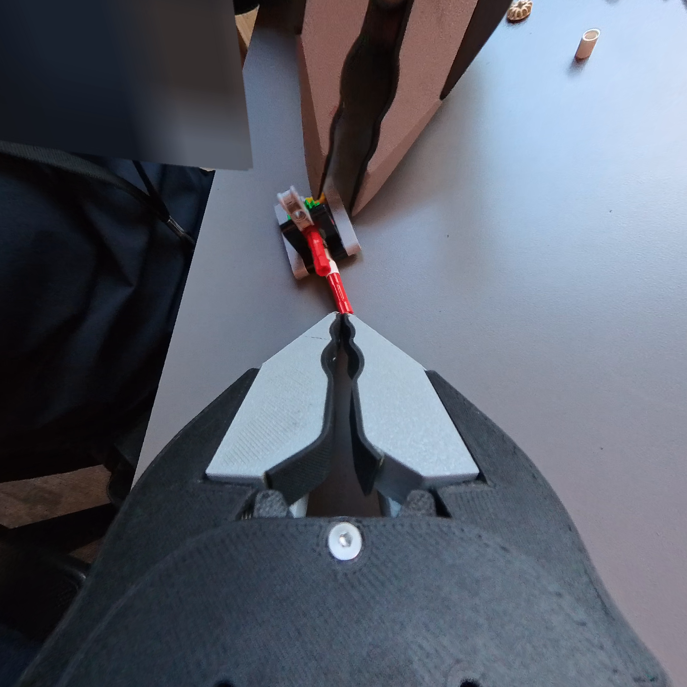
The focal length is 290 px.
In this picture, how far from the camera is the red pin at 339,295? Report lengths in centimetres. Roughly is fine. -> about 15 centimetres
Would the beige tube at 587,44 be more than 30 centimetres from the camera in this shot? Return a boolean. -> false
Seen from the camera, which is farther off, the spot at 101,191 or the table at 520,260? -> the spot at 101,191
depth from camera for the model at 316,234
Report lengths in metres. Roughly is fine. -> about 0.15 metres
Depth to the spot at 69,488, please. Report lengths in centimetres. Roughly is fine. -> about 102 centimetres
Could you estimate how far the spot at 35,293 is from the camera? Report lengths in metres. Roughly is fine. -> about 0.18 metres
